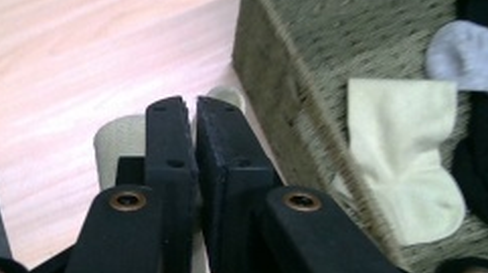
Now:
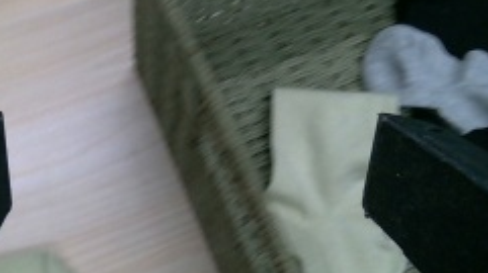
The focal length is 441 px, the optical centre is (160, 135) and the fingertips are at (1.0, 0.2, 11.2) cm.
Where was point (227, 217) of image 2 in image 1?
[318, 177]
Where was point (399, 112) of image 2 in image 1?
[458, 95]
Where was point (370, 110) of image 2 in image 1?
[431, 95]
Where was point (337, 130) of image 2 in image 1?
[403, 111]
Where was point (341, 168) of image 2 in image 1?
[407, 142]
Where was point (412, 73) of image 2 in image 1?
[470, 62]
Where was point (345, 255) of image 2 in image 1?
[410, 212]
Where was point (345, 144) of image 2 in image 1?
[410, 122]
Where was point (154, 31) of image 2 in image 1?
[259, 39]
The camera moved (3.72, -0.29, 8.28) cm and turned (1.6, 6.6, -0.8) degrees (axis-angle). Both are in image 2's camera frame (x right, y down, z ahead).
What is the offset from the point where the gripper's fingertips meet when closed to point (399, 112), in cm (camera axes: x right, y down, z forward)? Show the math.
Same point in image 1: (458, 95)
Lens distortion: small, but there's too little parallax to triangulate reliably
Estimated depth ≈ 29.8 cm
Right of the camera ≈ 16.3 cm
Down from the camera ≈ -1.6 cm
From the fingertips = (right, down, depth) - fingertips = (16.3, -1.6, 29.8) - (1.0, 0.2, 11.2) = (15.3, -1.8, 18.6) cm
If I closed now, would that point be between the fingertips? no
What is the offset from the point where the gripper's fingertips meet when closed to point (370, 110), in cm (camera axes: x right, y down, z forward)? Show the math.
Same point in image 1: (431, 95)
Lens distortion: small
Without the rotation = (431, 95) rotated by (-1.6, -6.6, 0.8) degrees = (365, 113)
Disparity in x = 365 - 370 = -5 px, too small to triangulate
Estimated depth ≈ 28.3 cm
Right of the camera = (x - centre x) × depth / focal length = (370 - 160) × 28.3 / 441 = 13.5 cm
Down from the camera = (y - centre y) × depth / focal length = (110 - 135) × 28.3 / 441 = -1.6 cm
From the fingertips = (right, down, depth) - fingertips = (13.5, -1.6, 28.3) - (1.0, 0.2, 11.2) = (12.5, -1.8, 17.1) cm
If I closed now, would that point be between the fingertips? no
